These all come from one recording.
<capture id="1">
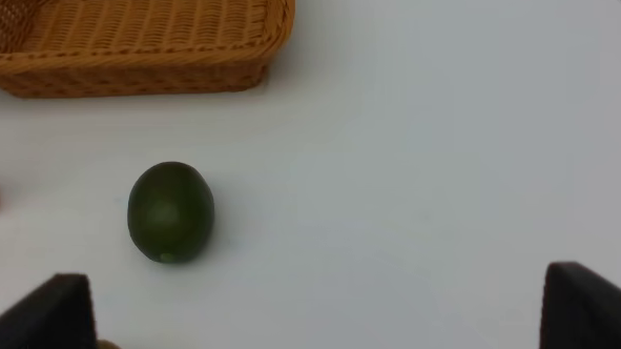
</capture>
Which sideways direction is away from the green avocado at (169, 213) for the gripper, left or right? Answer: Right.
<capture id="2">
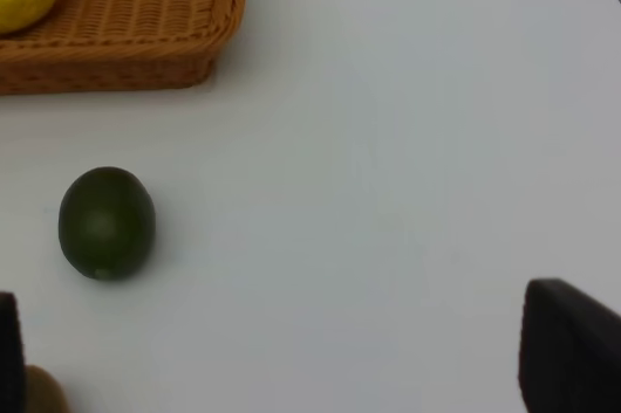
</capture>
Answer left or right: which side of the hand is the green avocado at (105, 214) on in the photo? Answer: Left.
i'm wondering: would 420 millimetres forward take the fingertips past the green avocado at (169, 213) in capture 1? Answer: Yep.
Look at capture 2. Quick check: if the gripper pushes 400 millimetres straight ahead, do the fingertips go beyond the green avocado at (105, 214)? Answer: Yep.
